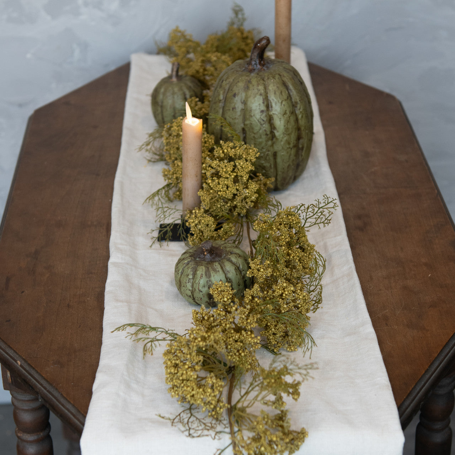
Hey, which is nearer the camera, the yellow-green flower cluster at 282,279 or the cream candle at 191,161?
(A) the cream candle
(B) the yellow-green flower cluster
B
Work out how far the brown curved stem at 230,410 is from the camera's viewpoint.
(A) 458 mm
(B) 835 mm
B
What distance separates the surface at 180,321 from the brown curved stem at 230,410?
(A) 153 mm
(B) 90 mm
A
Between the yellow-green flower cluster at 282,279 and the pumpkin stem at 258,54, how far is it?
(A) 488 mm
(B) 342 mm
B
